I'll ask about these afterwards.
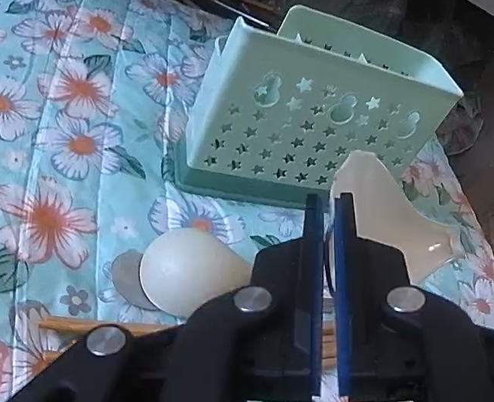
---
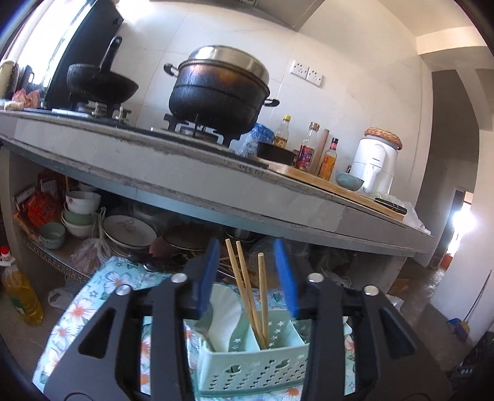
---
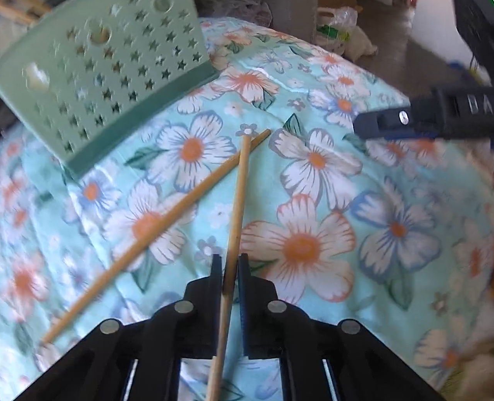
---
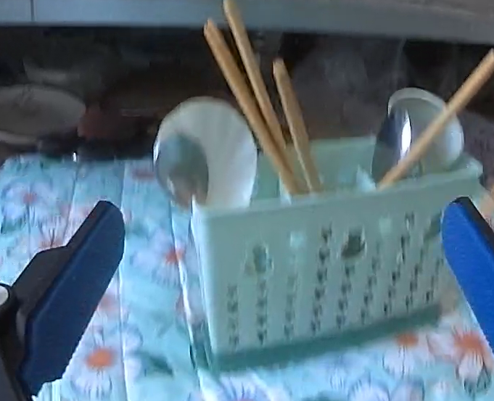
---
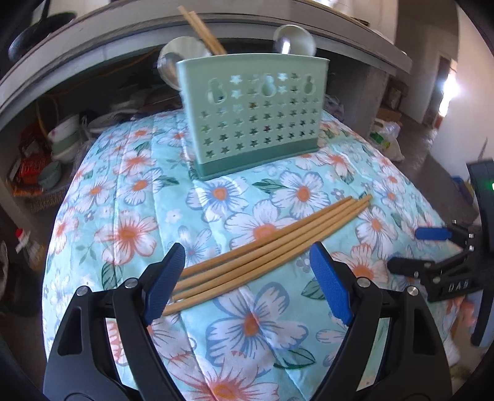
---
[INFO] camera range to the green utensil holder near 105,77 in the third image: 15.1 cm
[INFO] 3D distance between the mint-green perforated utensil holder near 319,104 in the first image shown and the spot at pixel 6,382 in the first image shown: 26.4 cm
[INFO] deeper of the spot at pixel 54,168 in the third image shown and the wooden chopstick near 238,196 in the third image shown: the spot at pixel 54,168 in the third image shown
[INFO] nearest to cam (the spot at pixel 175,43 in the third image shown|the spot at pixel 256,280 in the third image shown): the spot at pixel 256,280 in the third image shown
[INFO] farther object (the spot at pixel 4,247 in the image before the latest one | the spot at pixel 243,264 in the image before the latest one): the spot at pixel 4,247 in the image before the latest one
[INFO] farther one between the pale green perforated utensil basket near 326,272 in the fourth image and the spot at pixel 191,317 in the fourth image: the spot at pixel 191,317 in the fourth image
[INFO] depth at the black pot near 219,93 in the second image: 40.0 cm
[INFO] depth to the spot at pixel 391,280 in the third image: 12.1 cm
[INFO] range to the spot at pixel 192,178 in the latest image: 22.5 cm
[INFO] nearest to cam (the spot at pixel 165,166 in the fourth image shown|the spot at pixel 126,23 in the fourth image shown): the spot at pixel 165,166 in the fourth image shown
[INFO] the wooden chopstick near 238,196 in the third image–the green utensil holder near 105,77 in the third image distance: 14.8 cm
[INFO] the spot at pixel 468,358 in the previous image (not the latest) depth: 29.8 cm
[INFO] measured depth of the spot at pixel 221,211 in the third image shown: 15.1 cm
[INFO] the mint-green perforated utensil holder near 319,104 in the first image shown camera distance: 31.9 cm
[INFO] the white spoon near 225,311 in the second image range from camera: 19.0 cm
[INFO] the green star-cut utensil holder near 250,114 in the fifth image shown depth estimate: 20.0 cm
